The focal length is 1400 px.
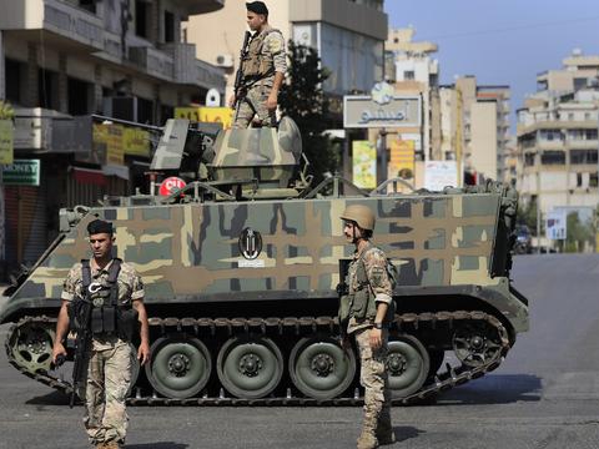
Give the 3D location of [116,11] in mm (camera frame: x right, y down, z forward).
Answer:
(-5882, -6846, 45052)

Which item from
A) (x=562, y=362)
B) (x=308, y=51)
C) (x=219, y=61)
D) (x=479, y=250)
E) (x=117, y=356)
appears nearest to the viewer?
(x=117, y=356)

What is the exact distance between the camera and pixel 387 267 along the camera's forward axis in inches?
432

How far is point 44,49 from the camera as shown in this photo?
41.1m

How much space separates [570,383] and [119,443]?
6.85 m

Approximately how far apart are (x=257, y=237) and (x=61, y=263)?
2.02 metres

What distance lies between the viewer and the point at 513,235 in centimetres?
1433

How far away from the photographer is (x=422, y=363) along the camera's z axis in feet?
45.0

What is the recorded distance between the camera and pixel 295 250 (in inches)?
550

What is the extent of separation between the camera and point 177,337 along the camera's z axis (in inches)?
558

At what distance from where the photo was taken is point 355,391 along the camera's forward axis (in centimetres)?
1404

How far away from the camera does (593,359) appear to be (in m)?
18.0

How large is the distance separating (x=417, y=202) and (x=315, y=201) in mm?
1023

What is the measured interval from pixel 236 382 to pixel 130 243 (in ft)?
5.82

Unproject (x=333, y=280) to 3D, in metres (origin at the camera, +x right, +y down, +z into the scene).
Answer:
(0.34, 0.55, 13.88)

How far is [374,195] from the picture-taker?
565 inches

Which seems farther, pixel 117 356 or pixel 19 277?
pixel 19 277

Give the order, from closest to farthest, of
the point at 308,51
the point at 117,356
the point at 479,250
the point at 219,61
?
1. the point at 117,356
2. the point at 479,250
3. the point at 308,51
4. the point at 219,61

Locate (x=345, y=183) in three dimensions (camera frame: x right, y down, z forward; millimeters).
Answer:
(482, -429, 14829)

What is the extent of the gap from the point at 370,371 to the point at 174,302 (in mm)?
3707

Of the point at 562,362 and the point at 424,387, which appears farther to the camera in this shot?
the point at 562,362

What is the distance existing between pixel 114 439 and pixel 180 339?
4.11 meters

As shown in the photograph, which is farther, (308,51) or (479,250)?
(308,51)
